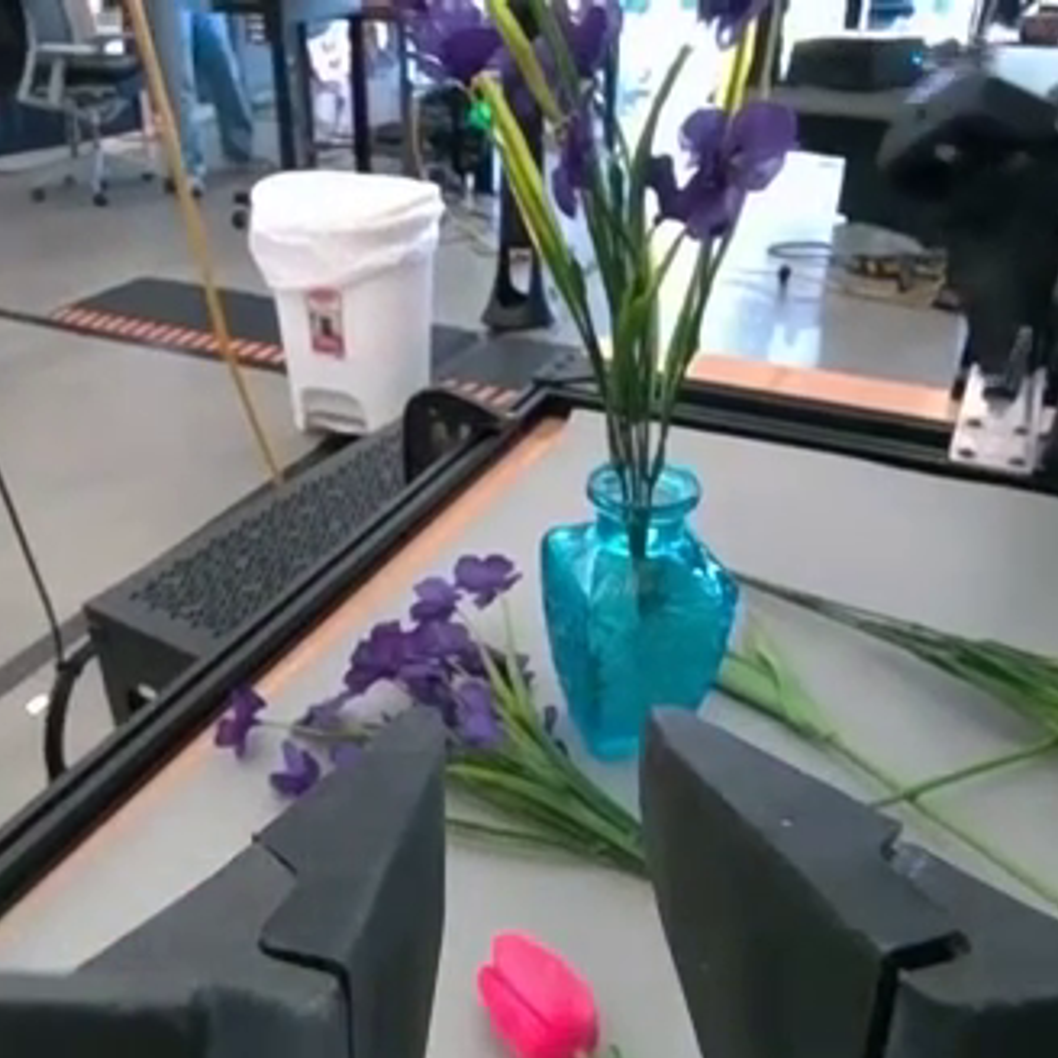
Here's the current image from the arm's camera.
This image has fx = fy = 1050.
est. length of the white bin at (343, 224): 62.8cm
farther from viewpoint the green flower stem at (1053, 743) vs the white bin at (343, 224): the white bin
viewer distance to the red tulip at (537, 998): 33.7cm
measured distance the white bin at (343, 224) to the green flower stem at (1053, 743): 215.4cm
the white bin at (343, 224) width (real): 37.8cm
